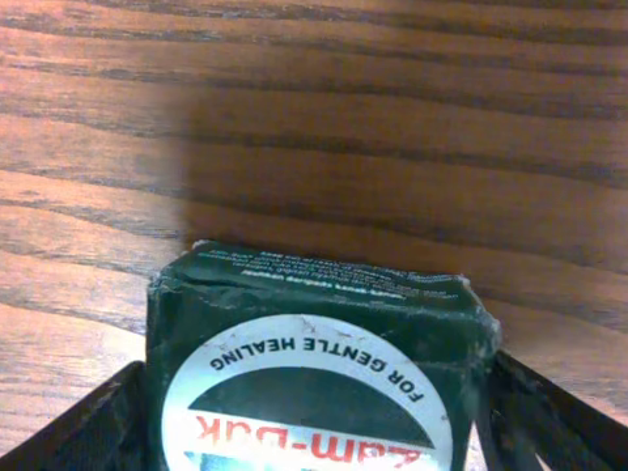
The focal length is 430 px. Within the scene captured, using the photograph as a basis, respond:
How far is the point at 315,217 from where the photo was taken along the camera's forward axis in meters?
0.098

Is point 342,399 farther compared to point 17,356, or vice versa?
point 17,356

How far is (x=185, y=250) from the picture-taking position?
0.102m

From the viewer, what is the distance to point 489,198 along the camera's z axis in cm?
9.5

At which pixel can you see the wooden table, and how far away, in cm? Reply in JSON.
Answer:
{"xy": [274, 131], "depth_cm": 9.4}

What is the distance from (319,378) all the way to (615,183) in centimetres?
7.6

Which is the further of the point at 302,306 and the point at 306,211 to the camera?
the point at 306,211

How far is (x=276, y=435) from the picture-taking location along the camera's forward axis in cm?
7.7

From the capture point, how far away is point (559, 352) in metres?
0.102

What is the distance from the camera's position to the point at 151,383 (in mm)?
79

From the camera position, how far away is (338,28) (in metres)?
0.089

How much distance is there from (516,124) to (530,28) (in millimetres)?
19

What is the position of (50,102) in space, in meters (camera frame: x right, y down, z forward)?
(-0.061, -0.031, 0.096)

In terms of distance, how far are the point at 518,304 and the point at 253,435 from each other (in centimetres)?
6.6

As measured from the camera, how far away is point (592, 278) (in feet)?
0.322

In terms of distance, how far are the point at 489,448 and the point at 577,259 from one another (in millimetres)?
46

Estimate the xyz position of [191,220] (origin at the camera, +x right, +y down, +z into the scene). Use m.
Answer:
(-0.029, -0.004, 0.100)
